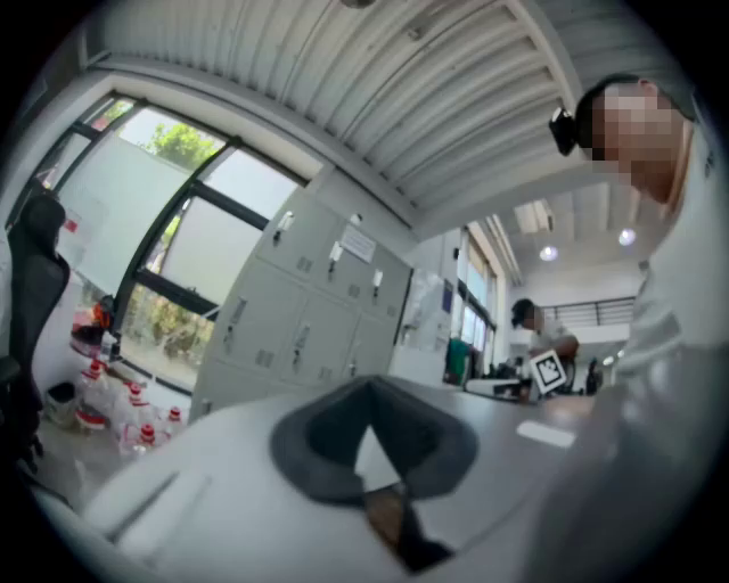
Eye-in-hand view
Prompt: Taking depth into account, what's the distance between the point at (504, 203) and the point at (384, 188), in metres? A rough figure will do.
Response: Roughly 1.19 metres.

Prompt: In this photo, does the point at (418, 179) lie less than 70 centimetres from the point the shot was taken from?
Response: No.

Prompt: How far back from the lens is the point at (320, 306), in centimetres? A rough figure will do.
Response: Roughly 80 centimetres.

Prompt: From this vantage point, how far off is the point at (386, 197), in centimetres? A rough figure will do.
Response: Roughly 168 centimetres.

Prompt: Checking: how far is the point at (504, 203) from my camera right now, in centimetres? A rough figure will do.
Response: Roughly 120 centimetres.

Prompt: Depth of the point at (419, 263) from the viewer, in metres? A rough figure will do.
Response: Roughly 2.06 metres.

